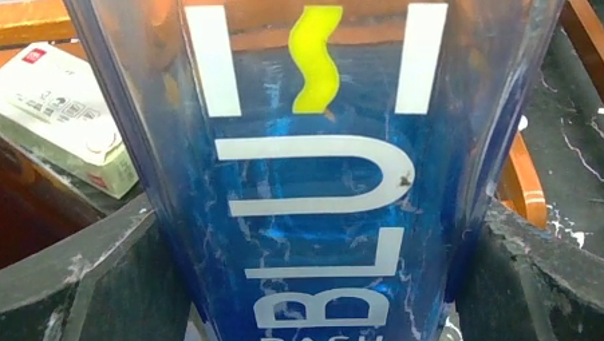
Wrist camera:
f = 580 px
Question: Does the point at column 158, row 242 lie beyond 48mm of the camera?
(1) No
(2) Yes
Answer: 2

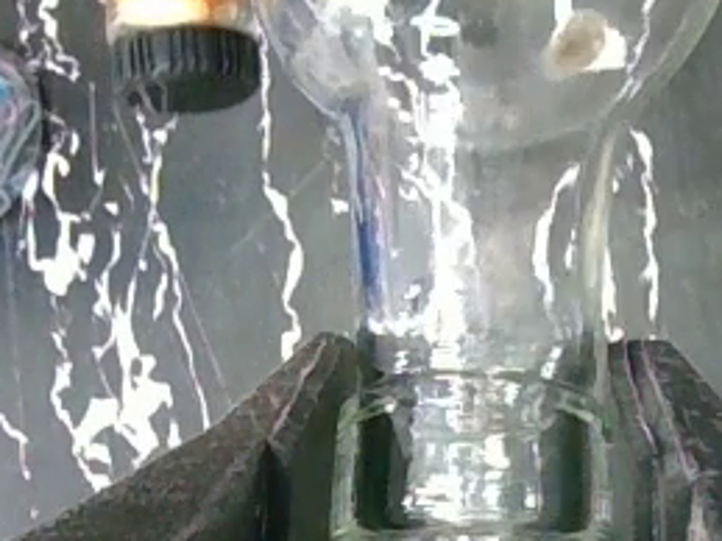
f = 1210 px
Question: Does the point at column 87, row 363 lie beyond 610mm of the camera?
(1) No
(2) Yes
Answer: 1

